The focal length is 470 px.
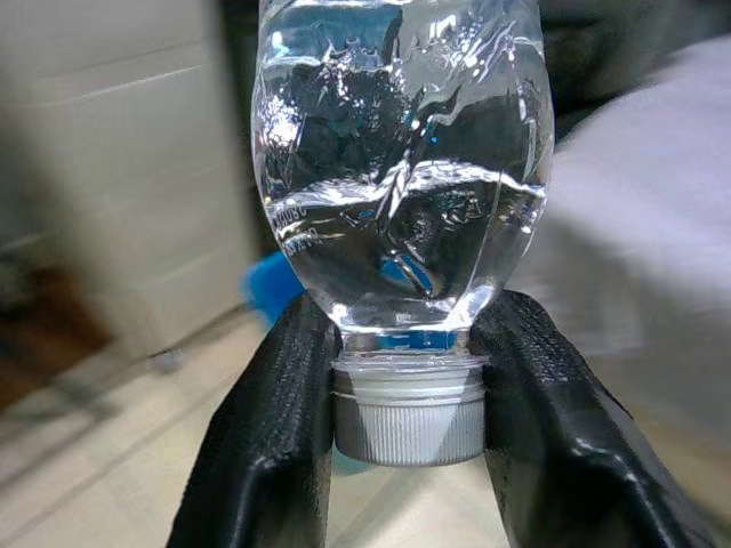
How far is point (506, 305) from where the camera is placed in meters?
0.080

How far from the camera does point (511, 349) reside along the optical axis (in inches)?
2.78

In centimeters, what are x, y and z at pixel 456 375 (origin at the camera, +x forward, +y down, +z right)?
(7.4, 1.6, 1.4)

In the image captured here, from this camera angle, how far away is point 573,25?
2.955 ft

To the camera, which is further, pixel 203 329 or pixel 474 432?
pixel 203 329

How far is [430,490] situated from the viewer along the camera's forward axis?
0.783 meters

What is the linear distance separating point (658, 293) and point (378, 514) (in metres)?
0.537

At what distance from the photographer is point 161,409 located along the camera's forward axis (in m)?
0.866

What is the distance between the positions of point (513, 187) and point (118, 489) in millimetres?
917

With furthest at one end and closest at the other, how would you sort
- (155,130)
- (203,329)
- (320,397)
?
(203,329) > (155,130) > (320,397)

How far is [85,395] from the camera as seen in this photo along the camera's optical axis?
2.918ft

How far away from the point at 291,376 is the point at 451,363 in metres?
0.026

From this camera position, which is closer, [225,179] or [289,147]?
[289,147]

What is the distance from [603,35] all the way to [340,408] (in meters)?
1.111

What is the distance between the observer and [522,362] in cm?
6.8

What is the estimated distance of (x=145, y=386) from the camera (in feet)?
2.966

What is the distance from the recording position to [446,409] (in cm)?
7.2

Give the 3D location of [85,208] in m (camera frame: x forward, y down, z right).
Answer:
(0.758, -0.106, -0.464)

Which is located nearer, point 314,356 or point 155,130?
point 314,356

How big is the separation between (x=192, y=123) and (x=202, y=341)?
449 mm

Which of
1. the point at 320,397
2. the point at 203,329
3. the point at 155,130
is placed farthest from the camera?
the point at 203,329

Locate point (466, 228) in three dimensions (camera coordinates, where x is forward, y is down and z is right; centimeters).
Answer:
(8.2, -0.8, 1.7)

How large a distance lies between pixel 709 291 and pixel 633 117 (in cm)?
45.0
